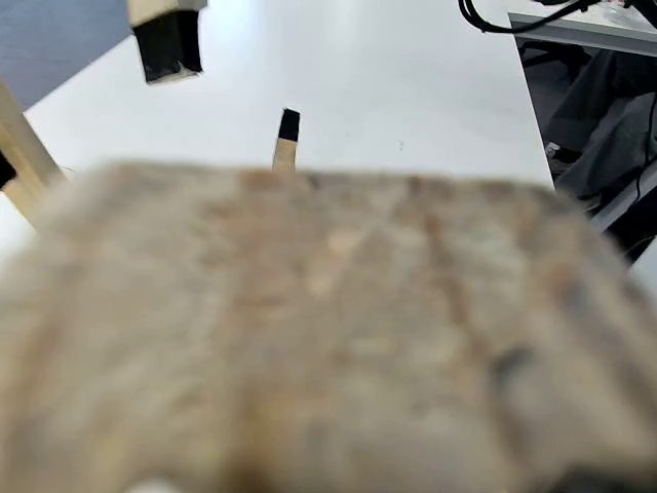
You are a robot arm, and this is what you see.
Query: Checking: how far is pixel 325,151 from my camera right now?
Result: about 395 mm
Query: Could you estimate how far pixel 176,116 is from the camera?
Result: about 425 mm
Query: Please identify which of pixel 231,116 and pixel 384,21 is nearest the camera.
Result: pixel 231,116
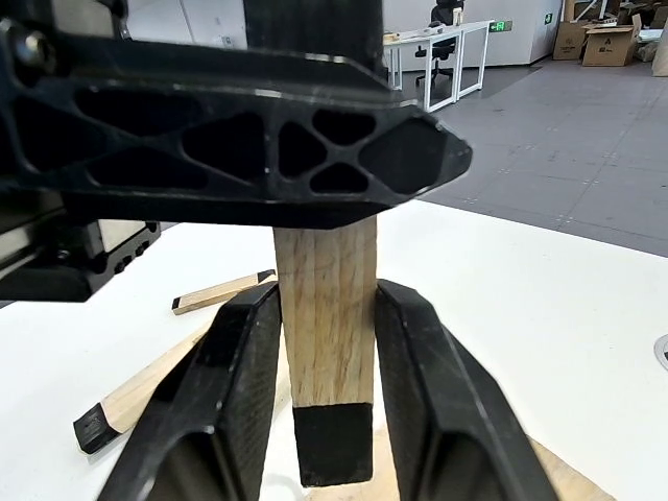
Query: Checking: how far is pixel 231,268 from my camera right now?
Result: about 466 mm
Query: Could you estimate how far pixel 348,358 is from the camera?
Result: about 98 mm
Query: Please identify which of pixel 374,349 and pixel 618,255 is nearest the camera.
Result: pixel 374,349
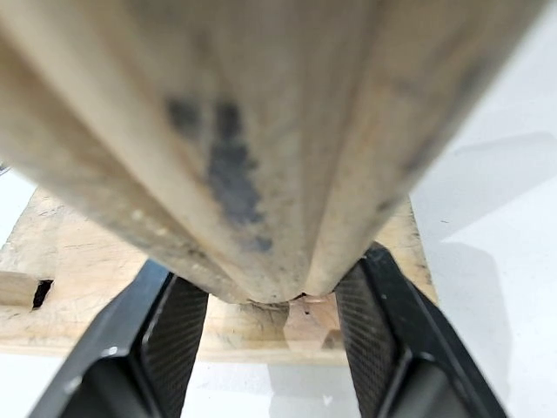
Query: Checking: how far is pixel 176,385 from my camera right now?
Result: about 66 mm
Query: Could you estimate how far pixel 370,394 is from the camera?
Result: about 63 mm
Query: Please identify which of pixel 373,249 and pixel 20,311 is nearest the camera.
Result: pixel 373,249
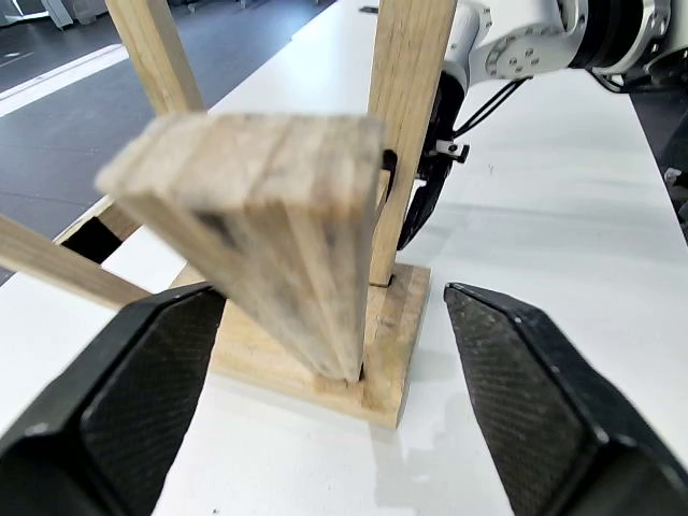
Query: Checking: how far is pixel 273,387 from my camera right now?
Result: about 250 mm
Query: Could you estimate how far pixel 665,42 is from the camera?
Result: about 237 mm
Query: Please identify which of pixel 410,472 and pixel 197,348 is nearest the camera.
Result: pixel 197,348
